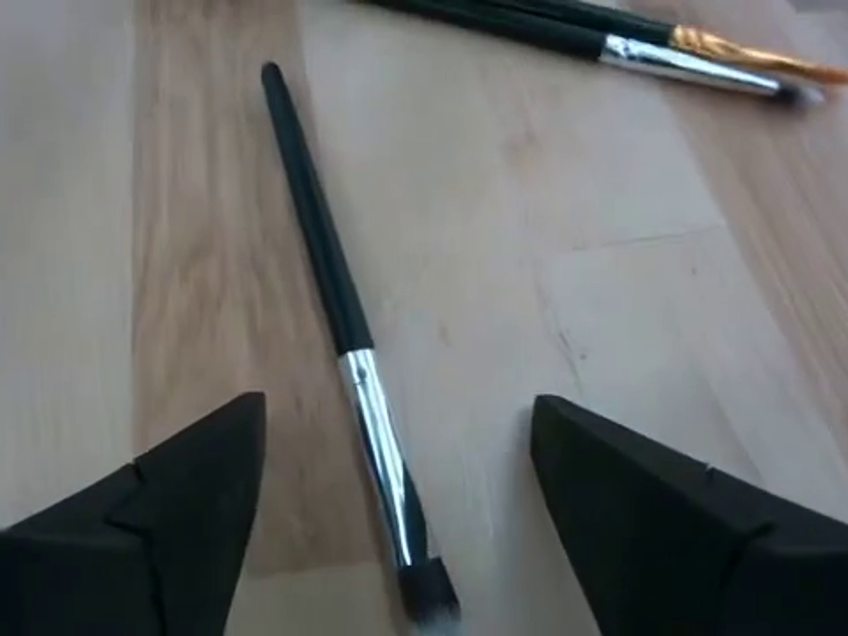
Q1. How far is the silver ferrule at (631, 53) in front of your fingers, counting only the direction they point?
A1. Approx. 7.0 centimeters.

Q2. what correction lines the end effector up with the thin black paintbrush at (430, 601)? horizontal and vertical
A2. 0.4 centimeters to the right / 2.5 centimeters down.

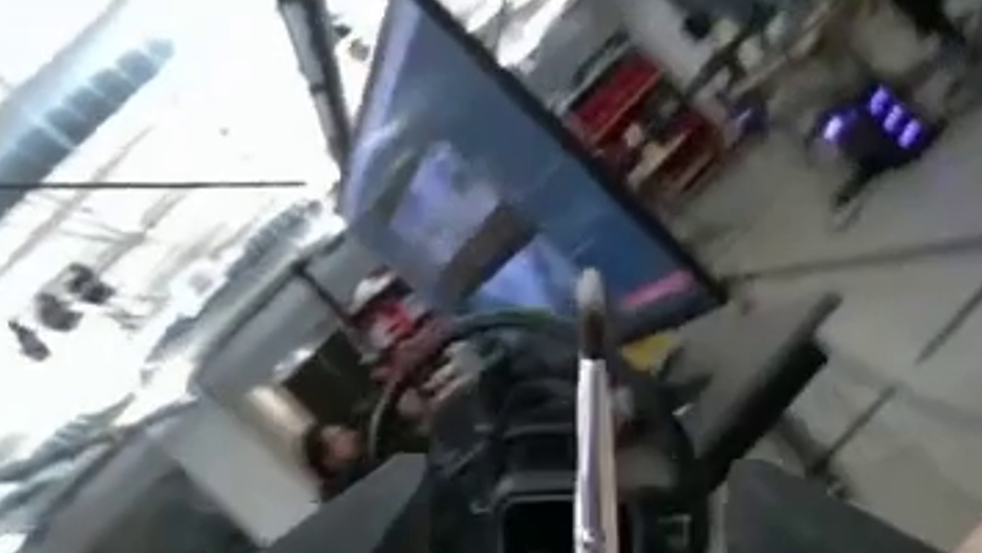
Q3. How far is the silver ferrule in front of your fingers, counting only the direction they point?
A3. Approx. 4.6 centimeters.

